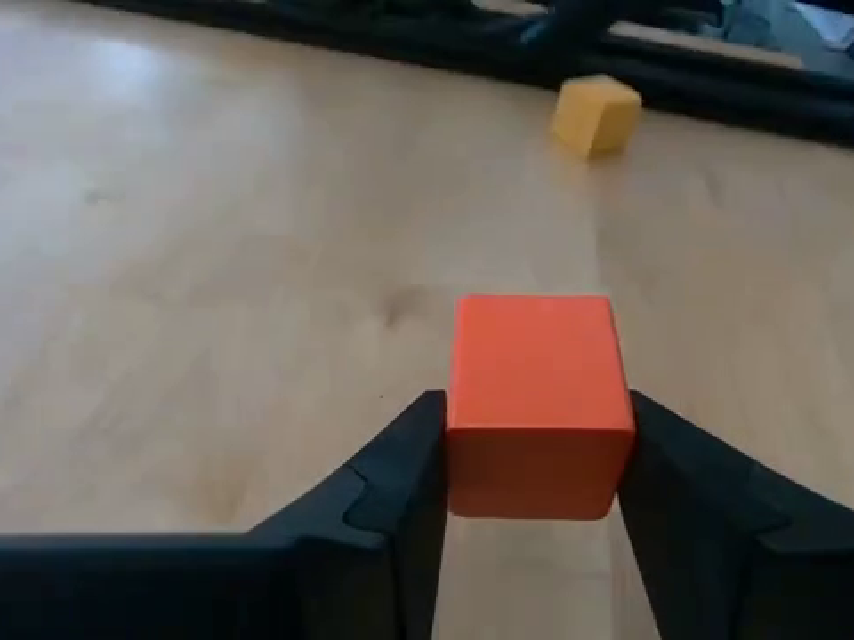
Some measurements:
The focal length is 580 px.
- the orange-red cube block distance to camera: 0.09 m
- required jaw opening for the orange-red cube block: 0.03 m
